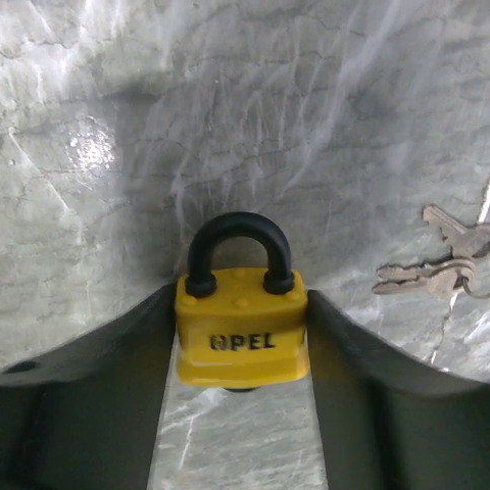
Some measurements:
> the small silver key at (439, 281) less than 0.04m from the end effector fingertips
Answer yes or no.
no
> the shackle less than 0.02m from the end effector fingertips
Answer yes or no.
no
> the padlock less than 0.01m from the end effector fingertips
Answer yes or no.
no
